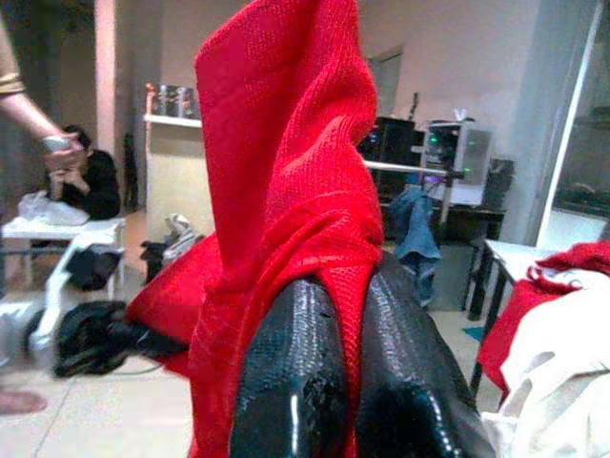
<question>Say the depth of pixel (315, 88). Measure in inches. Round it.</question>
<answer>about 4 in</answer>
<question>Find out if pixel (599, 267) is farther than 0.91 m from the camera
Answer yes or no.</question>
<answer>no</answer>
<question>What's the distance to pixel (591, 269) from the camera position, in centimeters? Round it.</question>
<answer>about 69 cm</answer>
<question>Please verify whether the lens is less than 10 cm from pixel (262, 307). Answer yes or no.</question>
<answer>yes</answer>
